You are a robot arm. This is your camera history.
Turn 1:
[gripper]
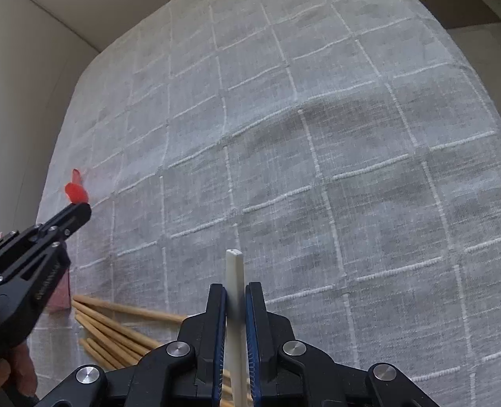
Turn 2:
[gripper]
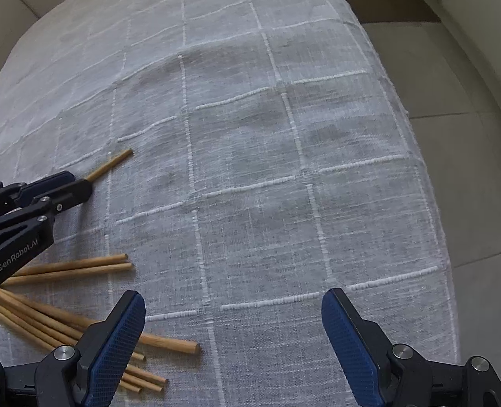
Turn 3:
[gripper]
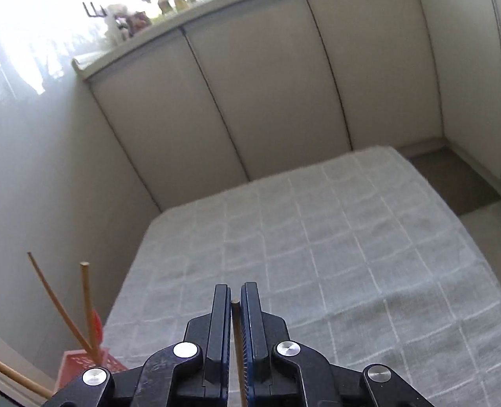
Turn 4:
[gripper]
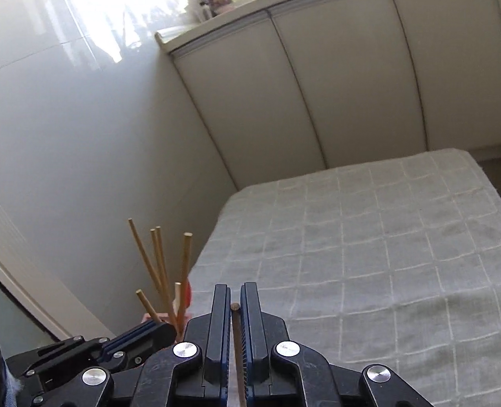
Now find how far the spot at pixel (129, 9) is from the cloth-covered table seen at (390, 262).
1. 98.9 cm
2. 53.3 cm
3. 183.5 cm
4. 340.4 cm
1
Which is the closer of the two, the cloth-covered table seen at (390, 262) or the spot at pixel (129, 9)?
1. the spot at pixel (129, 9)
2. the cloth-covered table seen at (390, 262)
2
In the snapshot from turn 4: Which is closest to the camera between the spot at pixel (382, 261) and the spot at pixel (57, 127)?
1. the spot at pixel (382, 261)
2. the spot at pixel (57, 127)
1
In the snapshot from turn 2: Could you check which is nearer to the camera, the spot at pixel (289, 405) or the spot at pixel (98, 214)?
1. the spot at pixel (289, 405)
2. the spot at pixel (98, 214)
1
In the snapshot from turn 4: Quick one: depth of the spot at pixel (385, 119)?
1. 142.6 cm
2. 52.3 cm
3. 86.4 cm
3
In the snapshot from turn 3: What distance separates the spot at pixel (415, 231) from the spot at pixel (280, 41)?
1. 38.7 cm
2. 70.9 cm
2
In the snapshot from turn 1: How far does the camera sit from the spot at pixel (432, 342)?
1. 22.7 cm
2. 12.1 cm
2
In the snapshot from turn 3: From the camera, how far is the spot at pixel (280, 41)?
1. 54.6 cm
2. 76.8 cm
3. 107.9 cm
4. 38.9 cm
2
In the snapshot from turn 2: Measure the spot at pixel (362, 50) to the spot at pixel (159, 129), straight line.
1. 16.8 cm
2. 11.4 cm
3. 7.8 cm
1
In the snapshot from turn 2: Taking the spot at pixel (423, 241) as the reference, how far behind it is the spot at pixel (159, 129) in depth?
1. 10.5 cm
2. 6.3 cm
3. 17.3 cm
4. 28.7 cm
2
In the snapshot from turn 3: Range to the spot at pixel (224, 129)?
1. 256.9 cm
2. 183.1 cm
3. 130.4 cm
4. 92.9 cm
4
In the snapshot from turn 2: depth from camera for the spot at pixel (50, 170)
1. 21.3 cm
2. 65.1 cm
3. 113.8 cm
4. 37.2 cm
1
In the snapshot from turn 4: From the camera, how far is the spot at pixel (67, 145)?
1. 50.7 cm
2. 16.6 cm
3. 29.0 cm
1
